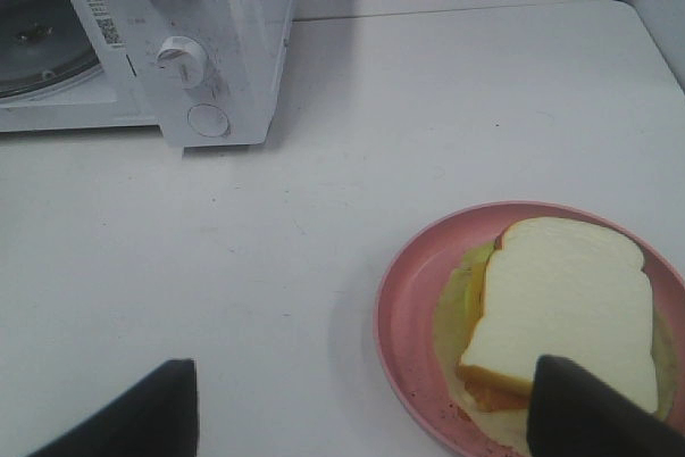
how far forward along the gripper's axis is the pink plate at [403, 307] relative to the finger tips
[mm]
266
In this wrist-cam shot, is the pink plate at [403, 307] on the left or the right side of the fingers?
right
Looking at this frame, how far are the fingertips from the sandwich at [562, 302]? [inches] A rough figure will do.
10
